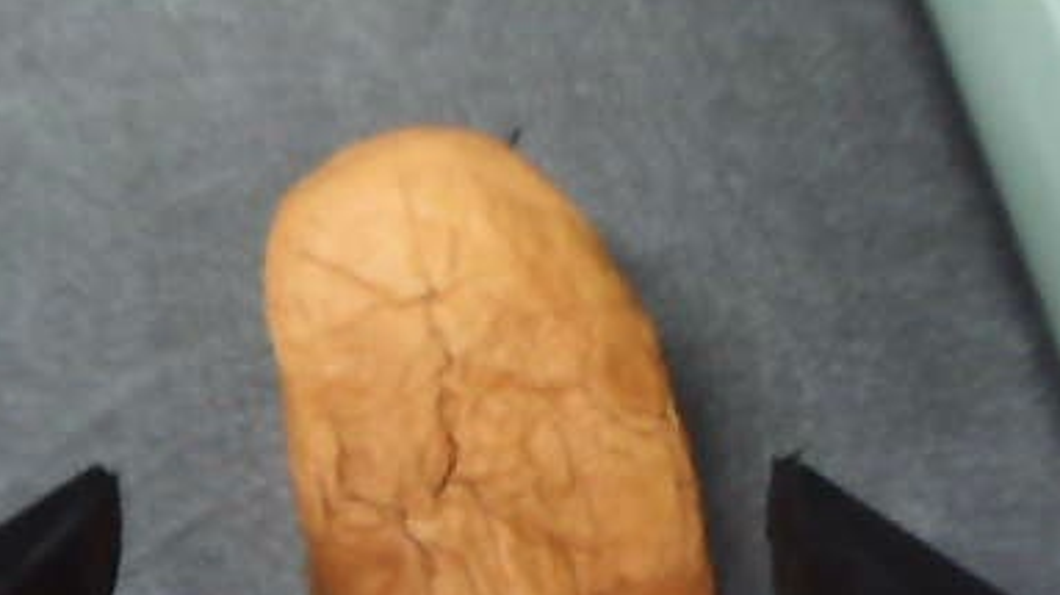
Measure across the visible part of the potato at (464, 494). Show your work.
Physical span ≈ 4.7 cm
Edge pixels: (299, 519), (690, 460)
Apparent span = √((690 − 299)² + (519 − 460)²) = 395 px
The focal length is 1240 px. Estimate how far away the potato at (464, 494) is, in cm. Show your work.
Distance = focal length × physical span / apparent span = 1240 × 4.7 / 395 = 14.8 cm
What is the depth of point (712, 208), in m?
0.208
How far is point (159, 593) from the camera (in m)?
0.180
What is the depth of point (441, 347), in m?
0.149
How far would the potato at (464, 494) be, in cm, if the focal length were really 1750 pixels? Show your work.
Distance = focal length × physical span / apparent span = 1750 × 4.7 / 395 = 20.8 cm
